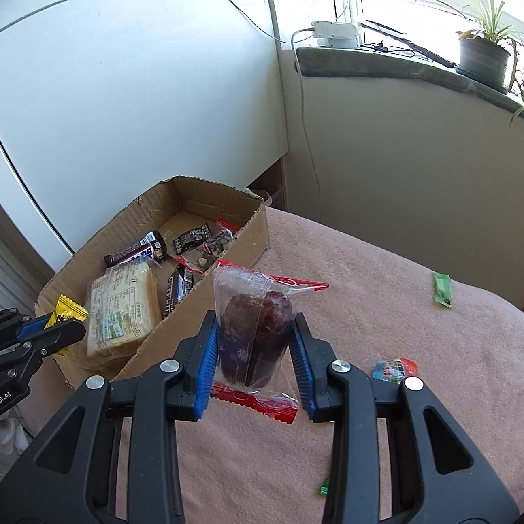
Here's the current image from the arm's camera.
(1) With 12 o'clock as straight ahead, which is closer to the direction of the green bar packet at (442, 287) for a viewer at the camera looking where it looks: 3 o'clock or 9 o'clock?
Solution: 3 o'clock
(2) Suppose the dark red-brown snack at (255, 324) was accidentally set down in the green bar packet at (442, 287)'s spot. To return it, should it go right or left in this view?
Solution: left
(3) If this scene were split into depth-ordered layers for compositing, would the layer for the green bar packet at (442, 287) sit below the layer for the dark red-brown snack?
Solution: yes
